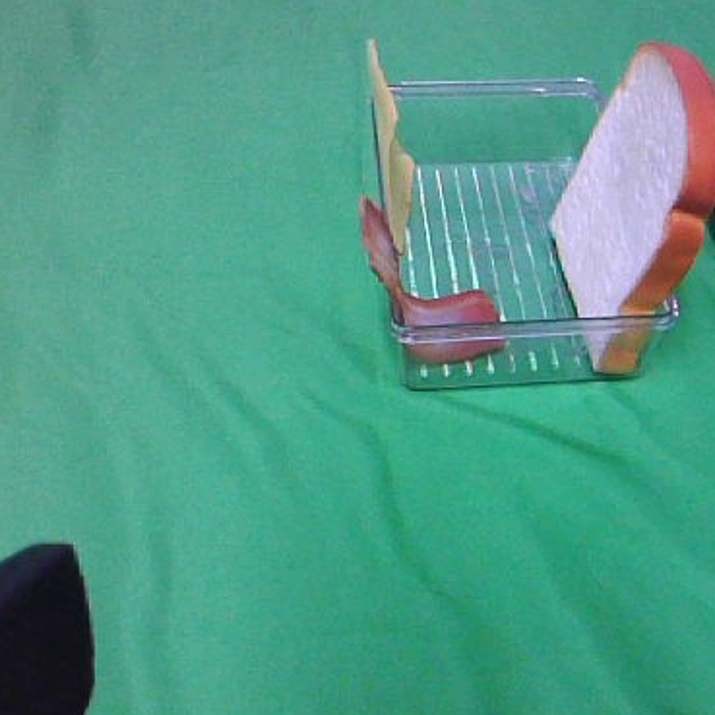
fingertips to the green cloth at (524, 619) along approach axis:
22.3 cm.
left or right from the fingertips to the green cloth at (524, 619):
Right.
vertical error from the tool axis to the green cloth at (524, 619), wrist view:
Down: 16.7 cm.
